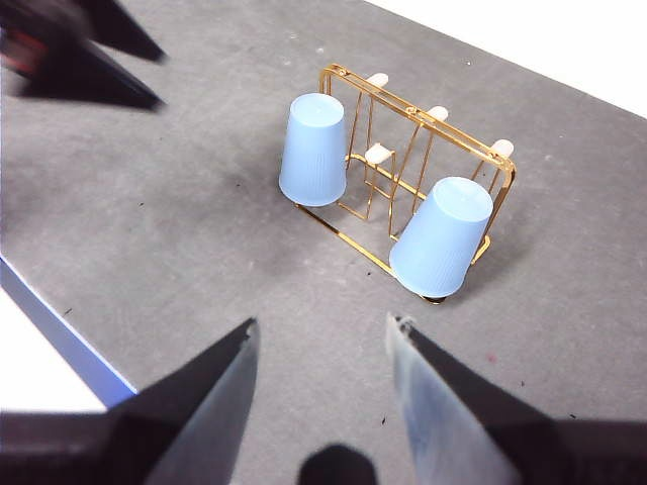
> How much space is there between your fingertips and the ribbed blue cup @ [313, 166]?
0.362 m.
